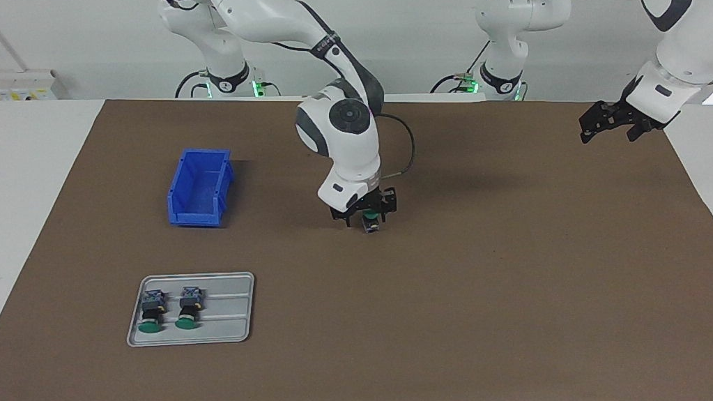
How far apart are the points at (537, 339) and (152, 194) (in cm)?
92.6
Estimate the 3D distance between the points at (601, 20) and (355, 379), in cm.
173.7
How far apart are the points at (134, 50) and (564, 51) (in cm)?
185.8
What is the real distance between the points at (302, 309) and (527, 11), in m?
0.923
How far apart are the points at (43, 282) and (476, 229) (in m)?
0.950
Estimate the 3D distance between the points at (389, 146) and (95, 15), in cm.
134.6
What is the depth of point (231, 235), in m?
0.981
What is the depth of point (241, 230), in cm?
99.1
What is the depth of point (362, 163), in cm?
73.9
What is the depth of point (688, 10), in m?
0.562
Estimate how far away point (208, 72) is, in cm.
128.1
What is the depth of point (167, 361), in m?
0.822
